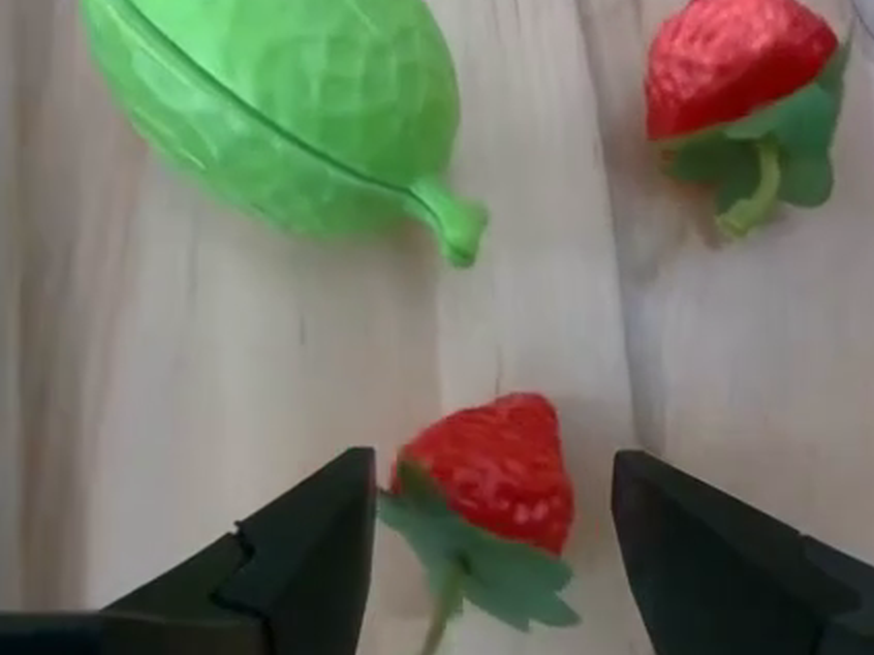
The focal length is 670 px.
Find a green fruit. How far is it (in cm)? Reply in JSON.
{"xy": [275, 89], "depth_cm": 9.5}
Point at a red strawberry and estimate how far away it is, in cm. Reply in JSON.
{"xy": [490, 474], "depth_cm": 10.7}
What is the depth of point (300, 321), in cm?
13.6
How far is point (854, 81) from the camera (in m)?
0.130
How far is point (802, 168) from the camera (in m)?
0.112
